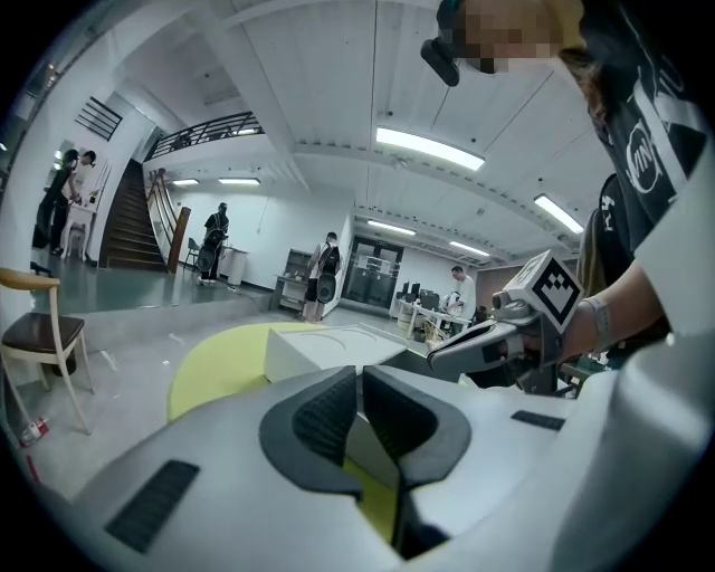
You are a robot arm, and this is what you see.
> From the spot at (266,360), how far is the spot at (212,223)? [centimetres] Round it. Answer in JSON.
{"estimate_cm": 350}
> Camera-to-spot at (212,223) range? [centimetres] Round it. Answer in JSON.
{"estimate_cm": 239}
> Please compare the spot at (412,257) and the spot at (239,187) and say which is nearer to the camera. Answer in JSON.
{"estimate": "spot at (239,187)"}
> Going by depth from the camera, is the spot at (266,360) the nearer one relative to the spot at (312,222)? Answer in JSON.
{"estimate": true}
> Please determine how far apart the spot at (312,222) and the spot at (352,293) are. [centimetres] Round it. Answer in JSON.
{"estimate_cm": 244}
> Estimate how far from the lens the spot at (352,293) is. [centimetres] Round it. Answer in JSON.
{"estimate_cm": 511}
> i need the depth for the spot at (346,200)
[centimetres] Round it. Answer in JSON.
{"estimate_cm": 346}
